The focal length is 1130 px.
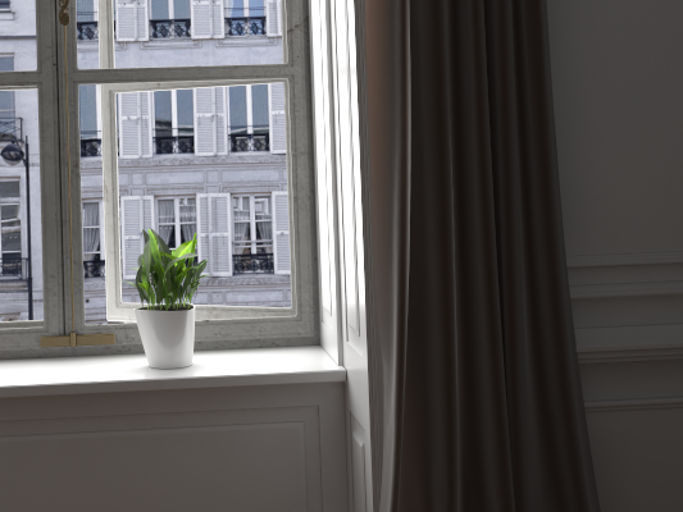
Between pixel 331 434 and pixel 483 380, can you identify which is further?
pixel 331 434

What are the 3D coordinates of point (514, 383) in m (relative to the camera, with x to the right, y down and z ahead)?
(0.37, 0.27, 2.53)

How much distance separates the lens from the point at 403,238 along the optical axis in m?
2.48

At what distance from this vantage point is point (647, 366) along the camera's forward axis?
277 centimetres

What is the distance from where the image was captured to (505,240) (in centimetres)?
252

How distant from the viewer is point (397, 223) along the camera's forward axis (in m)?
2.49

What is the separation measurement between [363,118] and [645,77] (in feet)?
2.23

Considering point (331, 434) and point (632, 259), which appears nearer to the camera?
point (632, 259)

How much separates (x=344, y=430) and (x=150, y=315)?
58cm

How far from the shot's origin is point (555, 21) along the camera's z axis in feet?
8.74

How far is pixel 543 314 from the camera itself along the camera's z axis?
259 centimetres

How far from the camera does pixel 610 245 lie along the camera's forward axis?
8.96ft

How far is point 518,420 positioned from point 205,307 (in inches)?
51.9

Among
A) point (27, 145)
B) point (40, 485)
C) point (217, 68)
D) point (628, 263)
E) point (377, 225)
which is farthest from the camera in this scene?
point (27, 145)

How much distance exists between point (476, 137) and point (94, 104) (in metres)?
3.86

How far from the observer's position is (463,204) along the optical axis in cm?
256

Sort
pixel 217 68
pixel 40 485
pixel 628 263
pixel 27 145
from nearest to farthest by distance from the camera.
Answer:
pixel 628 263 → pixel 40 485 → pixel 217 68 → pixel 27 145

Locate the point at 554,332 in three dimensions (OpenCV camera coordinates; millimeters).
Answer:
(462, 161, 2573)

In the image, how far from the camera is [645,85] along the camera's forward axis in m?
2.71

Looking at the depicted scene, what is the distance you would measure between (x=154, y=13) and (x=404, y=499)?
4.01 m

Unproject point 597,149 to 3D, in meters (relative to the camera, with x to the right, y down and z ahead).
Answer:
(0.60, -0.25, 2.71)

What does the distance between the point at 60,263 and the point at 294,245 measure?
26.2 inches
